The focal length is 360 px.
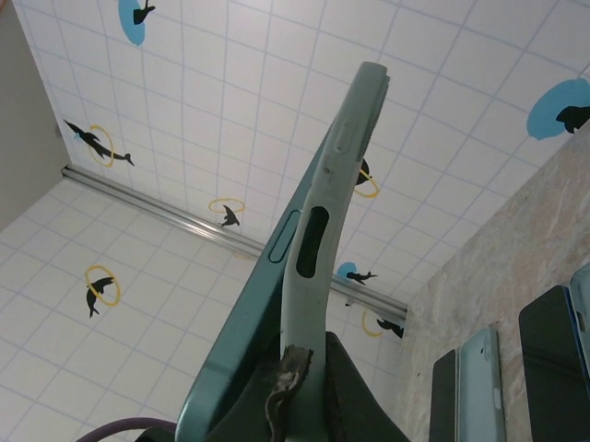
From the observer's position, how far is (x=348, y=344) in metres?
0.835

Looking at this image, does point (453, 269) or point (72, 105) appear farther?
point (72, 105)

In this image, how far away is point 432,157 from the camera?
58.4 cm

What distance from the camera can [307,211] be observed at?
93 mm

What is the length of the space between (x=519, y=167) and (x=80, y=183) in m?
0.989

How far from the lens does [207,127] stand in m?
0.706

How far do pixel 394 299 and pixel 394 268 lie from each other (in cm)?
12.4

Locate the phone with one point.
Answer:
[249,331]

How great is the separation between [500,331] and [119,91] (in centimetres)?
77.9

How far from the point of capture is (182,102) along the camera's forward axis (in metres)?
0.683

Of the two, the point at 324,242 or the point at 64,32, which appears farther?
the point at 64,32

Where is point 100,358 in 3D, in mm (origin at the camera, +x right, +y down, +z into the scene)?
(-395, 275, 715)

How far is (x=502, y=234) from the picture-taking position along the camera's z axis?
0.544m

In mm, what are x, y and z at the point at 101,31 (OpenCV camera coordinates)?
(-347, -335, 630)

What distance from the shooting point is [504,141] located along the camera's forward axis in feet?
1.719

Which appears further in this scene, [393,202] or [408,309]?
[408,309]

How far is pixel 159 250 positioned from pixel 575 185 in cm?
82.0

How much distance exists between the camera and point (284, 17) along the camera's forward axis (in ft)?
1.671
